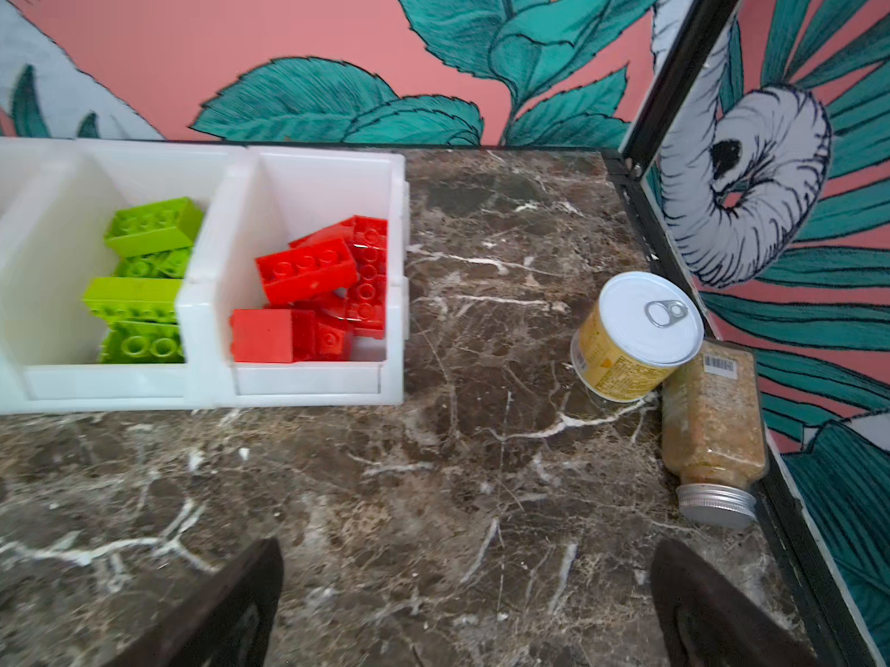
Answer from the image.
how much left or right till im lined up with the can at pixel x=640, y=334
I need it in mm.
right: 123 mm

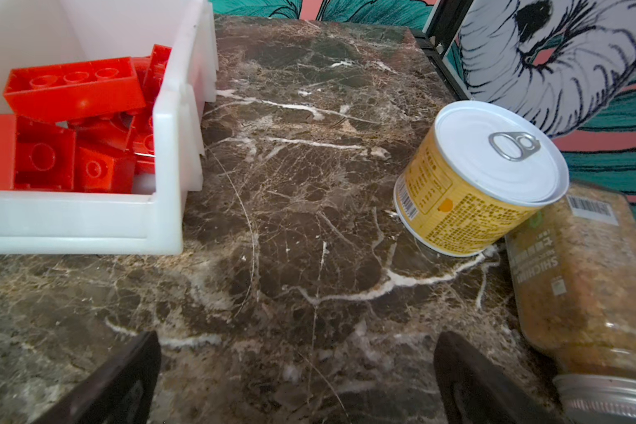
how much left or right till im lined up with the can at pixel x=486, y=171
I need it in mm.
right: 104 mm

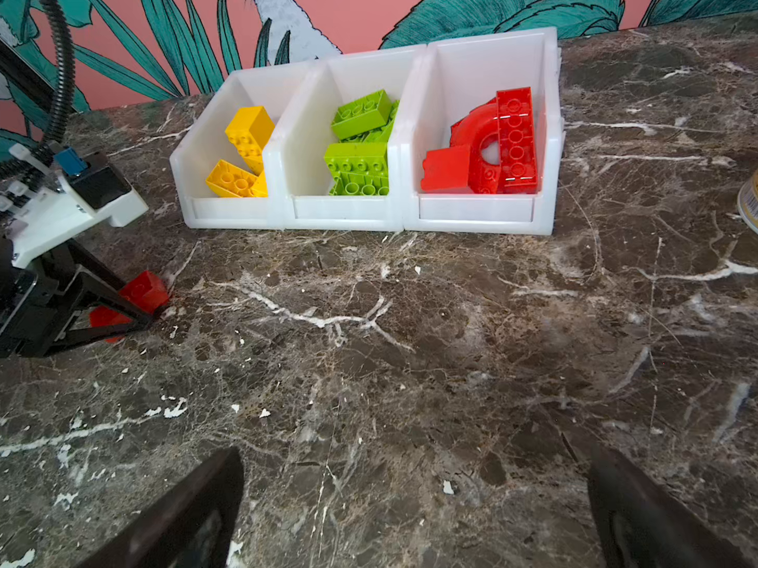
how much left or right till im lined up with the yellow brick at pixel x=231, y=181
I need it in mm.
left: 203 mm

